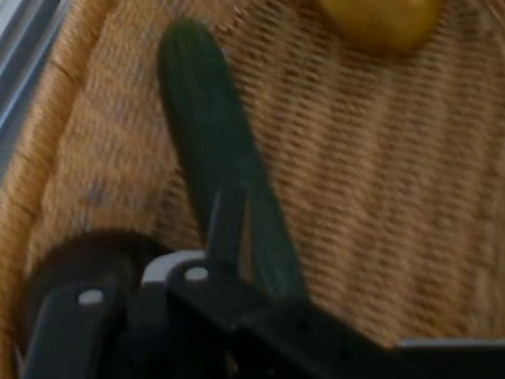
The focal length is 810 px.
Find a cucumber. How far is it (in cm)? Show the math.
Pixel: (212, 136)
Opposite edges: (185, 179), (260, 152)
Size in the image = √((260 - 185)² + (179 - 152)²) = 80 px
Physical size ≈ 3.8 cm
Depth = focal length × physical size / size in the image = 810 × 3.8 / 80 = 38.5 cm
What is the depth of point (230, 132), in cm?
39.3
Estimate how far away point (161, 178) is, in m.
0.43
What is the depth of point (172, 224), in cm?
42.2
